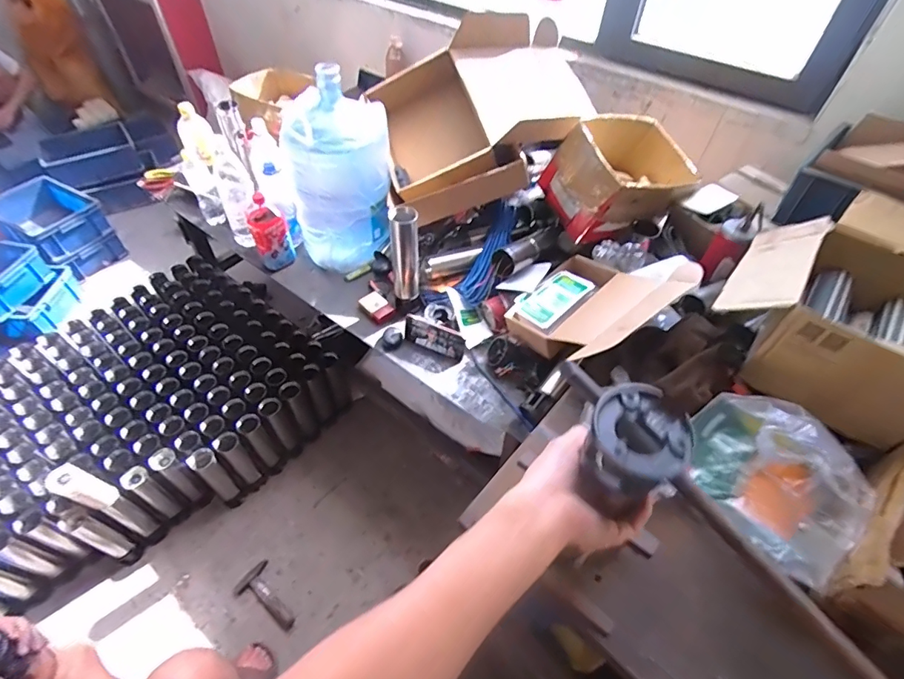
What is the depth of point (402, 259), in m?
1.11
